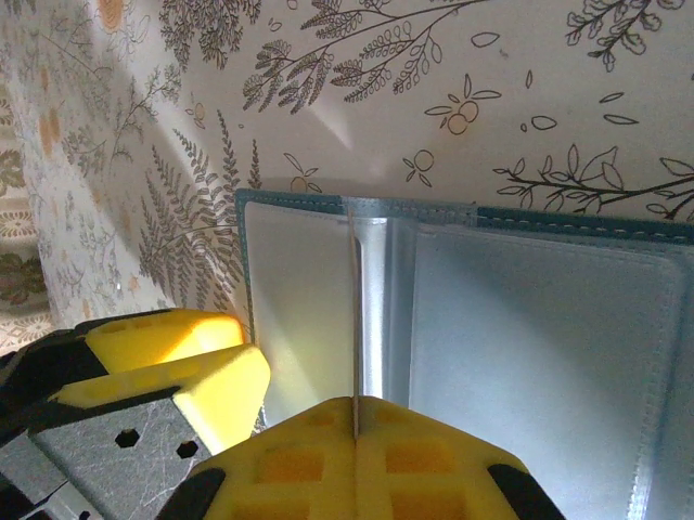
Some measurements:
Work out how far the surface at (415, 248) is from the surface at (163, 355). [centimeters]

12.8

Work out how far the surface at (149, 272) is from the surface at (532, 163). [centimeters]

23.8

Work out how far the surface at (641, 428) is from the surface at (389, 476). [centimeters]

5.1

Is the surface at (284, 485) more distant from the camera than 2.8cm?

Yes.

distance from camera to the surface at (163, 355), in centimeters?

18.0

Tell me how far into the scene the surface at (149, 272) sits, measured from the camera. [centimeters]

26.1

